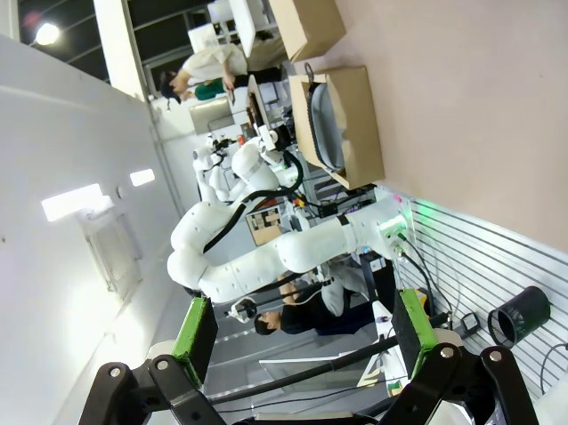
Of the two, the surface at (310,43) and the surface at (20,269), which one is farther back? The surface at (20,269).
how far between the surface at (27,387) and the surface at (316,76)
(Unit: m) 2.116 m.
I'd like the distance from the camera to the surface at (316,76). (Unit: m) 0.618 m.
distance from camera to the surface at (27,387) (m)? 1.249 m.
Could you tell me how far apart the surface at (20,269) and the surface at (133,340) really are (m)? 1.467 m.
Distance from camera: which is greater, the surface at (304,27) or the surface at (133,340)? The surface at (133,340).
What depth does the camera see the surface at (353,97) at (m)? 0.586 m.
